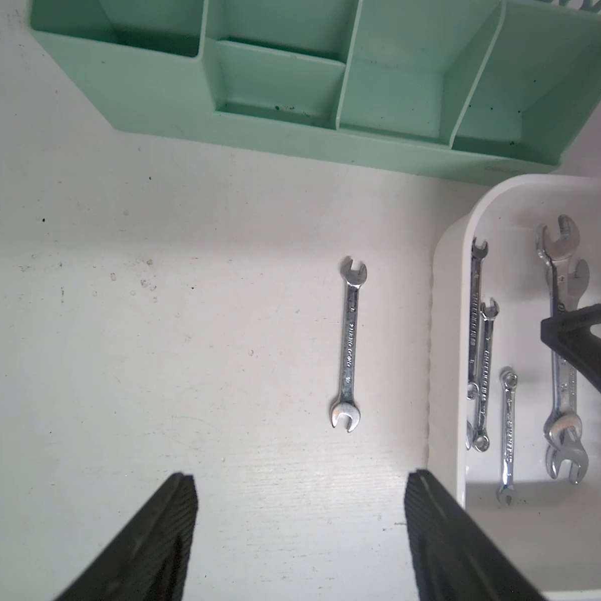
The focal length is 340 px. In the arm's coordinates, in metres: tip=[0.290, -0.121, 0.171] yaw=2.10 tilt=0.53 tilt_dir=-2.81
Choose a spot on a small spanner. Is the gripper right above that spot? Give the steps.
Small spanner: at (491, 309)
Where the gripper would land: (282, 377)
Gap right in the picture ≈ 0.169 m
Gap up in the picture ≈ 0.047 m
Picture right, in the arm's axes = (cos(yaw), sin(yaw)) = (cos(2.10), sin(2.10)) = (-0.505, 0.863)
Picture up, in the arm's axes = (-sin(yaw), cos(yaw)) = (-0.863, -0.505)
Move = gap right * picture right + gap up * picture up = 0.169 * (-0.505, 0.863) + 0.047 * (-0.863, -0.505) = (-0.126, 0.122) m
Target = tip + move = (0.290, -0.121) + (-0.126, 0.122) = (0.164, 0.001) m
Length of the move = sqrt((-0.126)^2 + 0.122^2) = 0.175 m
Lined up (within 0.02 m)? 0.175 >= 0.02, so no
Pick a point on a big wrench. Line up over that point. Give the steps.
Big wrench: at (481, 251)
Where the gripper would land: (282, 377)
Gap right in the picture ≈ 0.161 m
Gap up in the picture ≈ 0.091 m
Picture right, in the arm's axes = (cos(yaw), sin(yaw)) = (cos(2.10), sin(2.10)) = (-0.505, 0.863)
Picture up, in the arm's axes = (-sin(yaw), cos(yaw)) = (-0.863, -0.505)
Move = gap right * picture right + gap up * picture up = 0.161 * (-0.505, 0.863) + 0.091 * (-0.863, -0.505) = (-0.160, 0.093) m
Target = tip + move = (0.290, -0.121) + (-0.160, 0.093) = (0.130, -0.028) m
Length of the move = sqrt((-0.160)^2 + 0.093^2) = 0.185 m
Lined up already (within 0.02 m)? 0.185 >= 0.02, so no
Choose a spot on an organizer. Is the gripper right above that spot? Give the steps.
Organizer: at (444, 88)
Where the gripper would land: (282, 377)
Gap right in the picture ≈ 0.118 m
Gap up in the picture ≈ 0.198 m
Picture right, in the arm's axes = (cos(yaw), sin(yaw)) = (cos(2.10), sin(2.10)) = (-0.505, 0.863)
Picture up, in the arm's axes = (-sin(yaw), cos(yaw)) = (-0.863, -0.505)
Move = gap right * picture right + gap up * picture up = 0.118 * (-0.505, 0.863) + 0.198 * (-0.863, -0.505) = (-0.230, 0.002) m
Target = tip + move = (0.290, -0.121) + (-0.230, 0.002) = (0.060, -0.119) m
Length of the move = sqrt((-0.230)^2 + 0.002^2) = 0.230 m
Lined up (within 0.02 m)? 0.230 >= 0.02, so no
